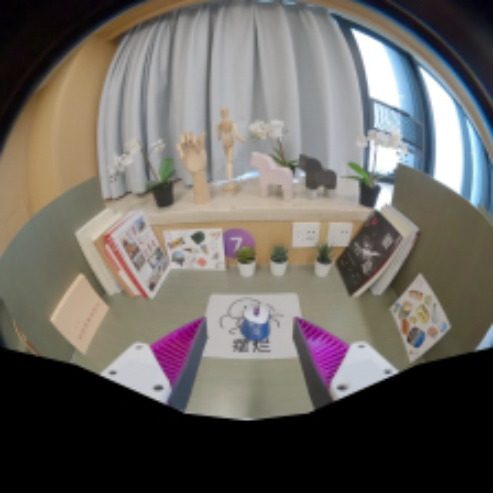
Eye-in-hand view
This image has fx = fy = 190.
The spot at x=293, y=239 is 0.11 metres above the tabletop.
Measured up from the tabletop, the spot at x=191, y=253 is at 0.06 metres.
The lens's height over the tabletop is 0.43 metres.
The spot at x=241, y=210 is 0.21 metres above the tabletop.
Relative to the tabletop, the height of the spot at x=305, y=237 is 0.12 metres.
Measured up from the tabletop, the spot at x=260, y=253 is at 0.05 metres.
